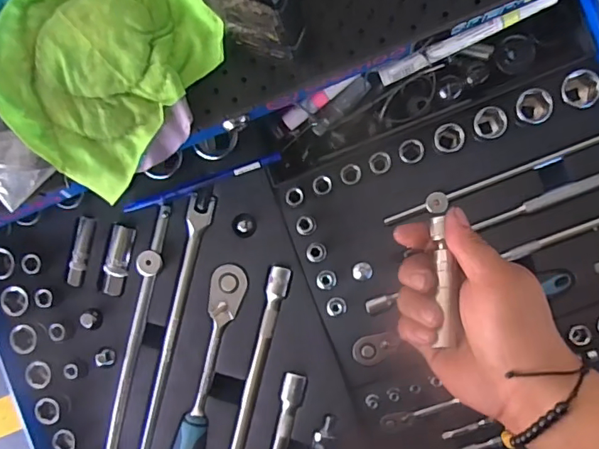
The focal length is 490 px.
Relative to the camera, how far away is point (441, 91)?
0.417 meters

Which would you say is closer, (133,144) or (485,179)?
(133,144)

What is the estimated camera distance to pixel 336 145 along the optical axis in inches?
17.37

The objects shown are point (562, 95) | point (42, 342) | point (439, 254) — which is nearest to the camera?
point (439, 254)

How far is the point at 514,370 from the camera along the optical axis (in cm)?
28.7

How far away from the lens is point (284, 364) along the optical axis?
0.434 m

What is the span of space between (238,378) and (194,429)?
6.2 cm

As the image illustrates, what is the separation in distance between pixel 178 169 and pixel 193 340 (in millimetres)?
157

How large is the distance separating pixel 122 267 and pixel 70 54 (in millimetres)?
188

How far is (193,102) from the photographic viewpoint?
367 millimetres

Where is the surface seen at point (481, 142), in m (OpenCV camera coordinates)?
(0.151, -0.067, 0.416)

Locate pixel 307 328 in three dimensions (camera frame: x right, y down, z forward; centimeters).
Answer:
(0.8, 9.4, 43.3)

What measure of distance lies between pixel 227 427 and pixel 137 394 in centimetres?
9.2

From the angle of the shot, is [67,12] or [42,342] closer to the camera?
[67,12]

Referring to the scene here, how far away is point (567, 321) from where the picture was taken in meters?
0.400

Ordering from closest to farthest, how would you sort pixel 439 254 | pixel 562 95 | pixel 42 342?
pixel 439 254, pixel 562 95, pixel 42 342

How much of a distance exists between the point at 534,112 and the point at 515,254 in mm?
120

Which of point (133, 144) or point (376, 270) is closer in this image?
point (133, 144)

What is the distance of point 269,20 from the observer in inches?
11.61

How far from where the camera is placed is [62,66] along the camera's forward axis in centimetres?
36.3

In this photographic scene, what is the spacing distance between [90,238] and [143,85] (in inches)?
6.72

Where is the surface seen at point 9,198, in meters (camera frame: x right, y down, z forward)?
(-0.217, -0.018, 0.370)

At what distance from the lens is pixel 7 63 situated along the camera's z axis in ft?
1.188
